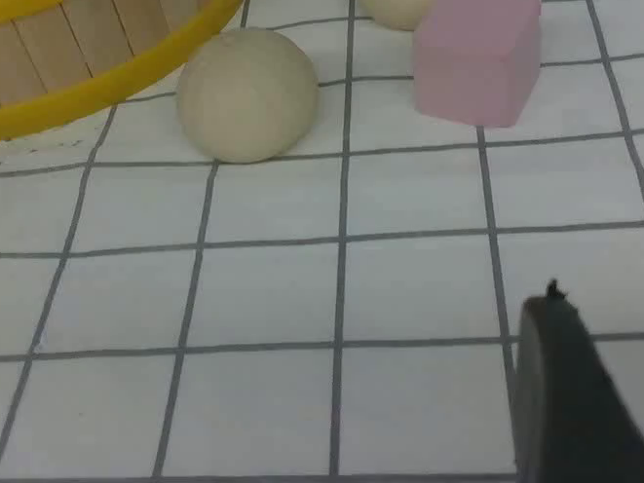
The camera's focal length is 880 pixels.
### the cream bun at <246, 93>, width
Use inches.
approximately 2.1 inches

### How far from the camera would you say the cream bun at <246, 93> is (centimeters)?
approximately 31.2 centimeters

